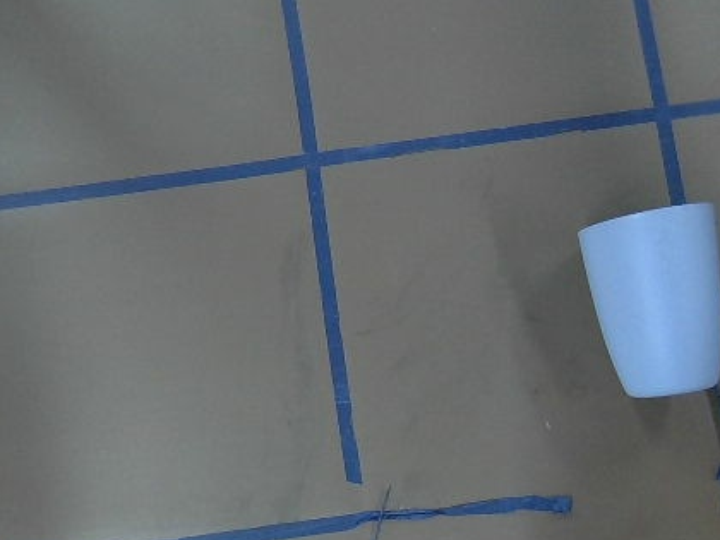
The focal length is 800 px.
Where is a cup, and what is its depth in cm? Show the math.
Location: (654, 259)
Opposite edges: (644, 212), (671, 395)
Apparent size = sqrt((671 - 644)^2 + (395 - 212)^2) = 185 px
True size: about 10.7 cm
Depth = focal length * true size / apparent size = 800 * 10.7 / 185 = 46.3 cm
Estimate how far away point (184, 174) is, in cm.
52.7
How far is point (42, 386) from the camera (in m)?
0.516
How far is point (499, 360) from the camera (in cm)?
51.8
